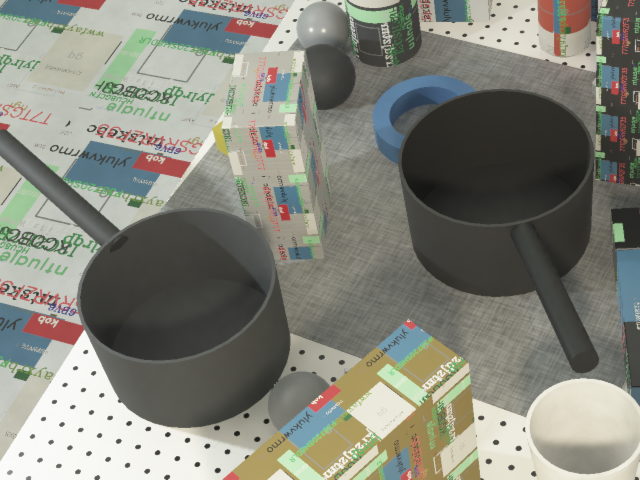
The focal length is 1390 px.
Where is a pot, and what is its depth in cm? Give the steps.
Pixel: (174, 305)
Endpoints: (77, 292), (236, 216)
Size in the image = √((236 − 77)² + (292 − 216)²) = 176 px
Actual size ≈ 15.1 cm
Distance = focal length × actual size ÷ size in the image = 1390 × 15.1 ÷ 176 = 119.3 cm
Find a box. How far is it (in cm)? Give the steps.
Pixel: (278, 152)
Endpoints: (256, 53), (296, 259)
Size in the image = √((296 − 256)² + (259 − 53)²) = 210 px
Actual size ≈ 19.5 cm
Distance = focal length × actual size ÷ size in the image = 1390 × 19.5 ÷ 210 = 129.1 cm
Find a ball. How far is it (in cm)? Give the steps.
Pixel: (330, 75)
Endpoints: (326, 44), (339, 105)
Size in the image = √((339 − 326)² + (105 − 44)²) = 62 px
Actual size ≈ 6.2 cm
Distance = focal length × actual size ÷ size in the image = 1390 × 6.2 ÷ 62 = 139.0 cm
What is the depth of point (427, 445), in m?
1.006
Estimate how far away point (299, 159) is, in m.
1.189
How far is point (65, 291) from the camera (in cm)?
237.5
